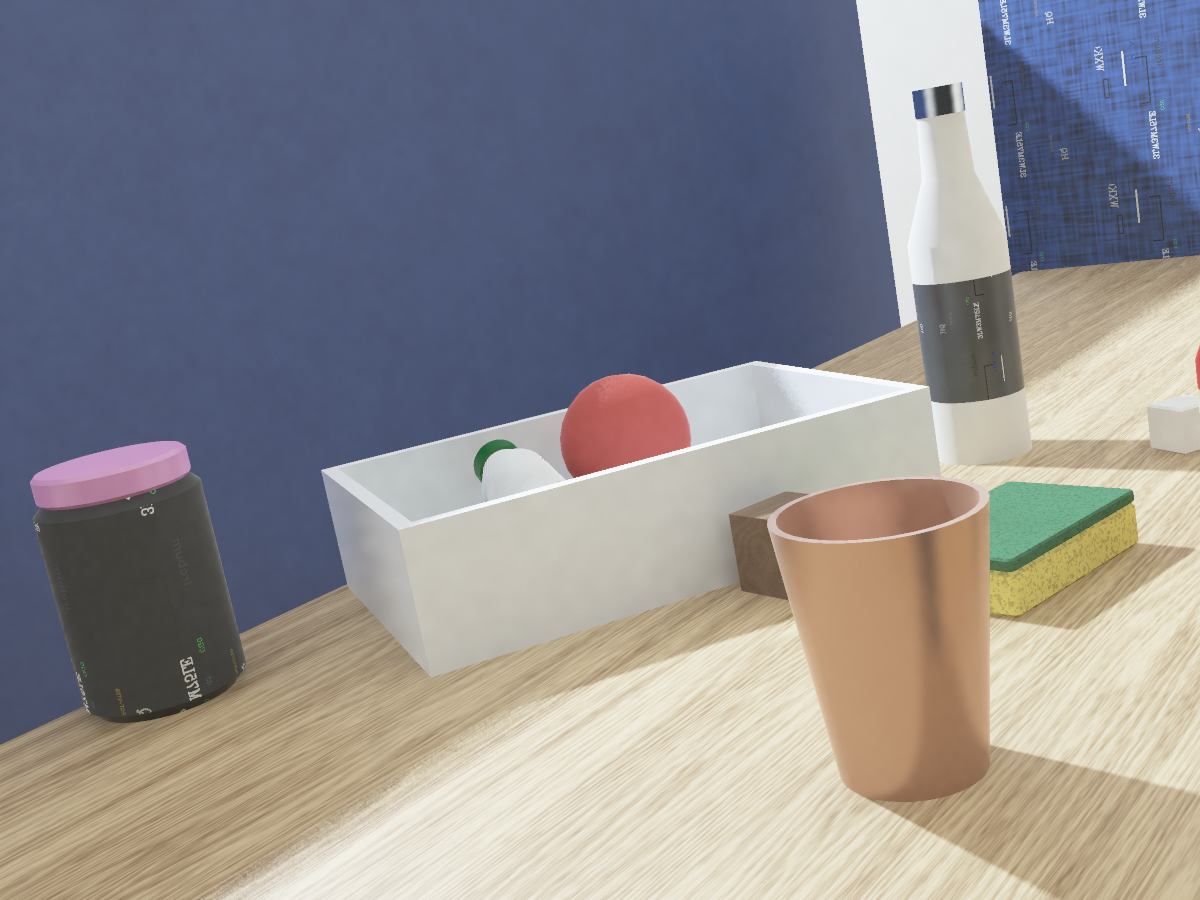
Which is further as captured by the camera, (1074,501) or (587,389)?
(587,389)

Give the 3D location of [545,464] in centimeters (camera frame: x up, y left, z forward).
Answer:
(-0.8, 3.1, 78.2)

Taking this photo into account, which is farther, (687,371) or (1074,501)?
(687,371)

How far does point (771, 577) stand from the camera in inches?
27.37

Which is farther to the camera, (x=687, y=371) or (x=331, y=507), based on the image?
(x=687, y=371)

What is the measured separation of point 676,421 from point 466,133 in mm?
497

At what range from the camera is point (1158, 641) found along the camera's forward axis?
0.56 m

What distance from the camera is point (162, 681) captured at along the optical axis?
0.68 metres

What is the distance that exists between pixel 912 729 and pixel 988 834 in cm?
4.0

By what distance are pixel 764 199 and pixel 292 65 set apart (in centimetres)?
65.9

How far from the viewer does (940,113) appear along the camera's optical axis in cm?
83.9

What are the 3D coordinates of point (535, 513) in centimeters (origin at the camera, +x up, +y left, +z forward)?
(-3.1, 3.2, 68.4)

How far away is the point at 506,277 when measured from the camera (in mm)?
1239

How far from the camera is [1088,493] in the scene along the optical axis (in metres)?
0.68

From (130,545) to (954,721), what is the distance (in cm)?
40.0

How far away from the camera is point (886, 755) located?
46.8cm

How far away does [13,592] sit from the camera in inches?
34.77
